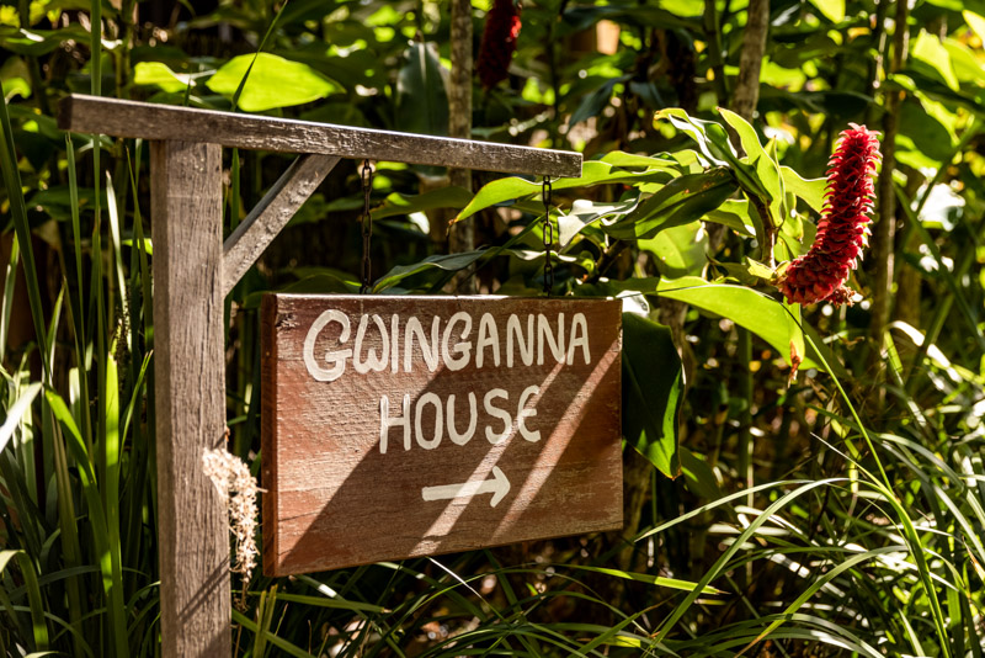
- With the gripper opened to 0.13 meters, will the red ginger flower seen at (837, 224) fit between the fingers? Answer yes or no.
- Yes.
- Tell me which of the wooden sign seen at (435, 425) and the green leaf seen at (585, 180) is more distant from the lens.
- The green leaf.
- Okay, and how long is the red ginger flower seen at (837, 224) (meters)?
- Around 0.26 meters.
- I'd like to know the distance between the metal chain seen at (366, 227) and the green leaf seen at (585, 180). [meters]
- Around 0.42 meters.
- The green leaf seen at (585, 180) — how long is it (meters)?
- Around 0.35 meters.
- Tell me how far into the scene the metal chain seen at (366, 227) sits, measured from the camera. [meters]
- Around 1.72 meters.
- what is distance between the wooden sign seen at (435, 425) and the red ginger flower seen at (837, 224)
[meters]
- Around 0.64 meters.
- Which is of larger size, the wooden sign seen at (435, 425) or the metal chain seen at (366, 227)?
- The wooden sign.
